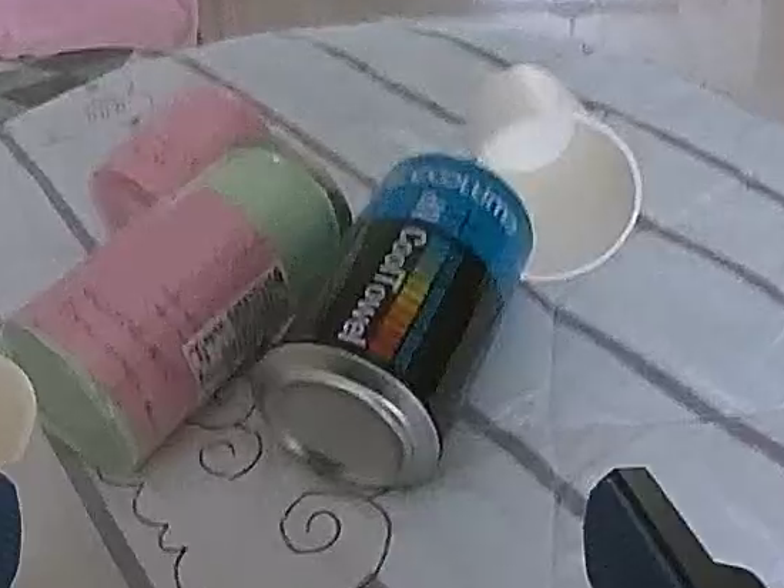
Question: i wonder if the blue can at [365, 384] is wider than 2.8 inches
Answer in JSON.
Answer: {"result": false}

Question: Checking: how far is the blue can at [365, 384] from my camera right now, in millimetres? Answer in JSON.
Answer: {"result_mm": 253}

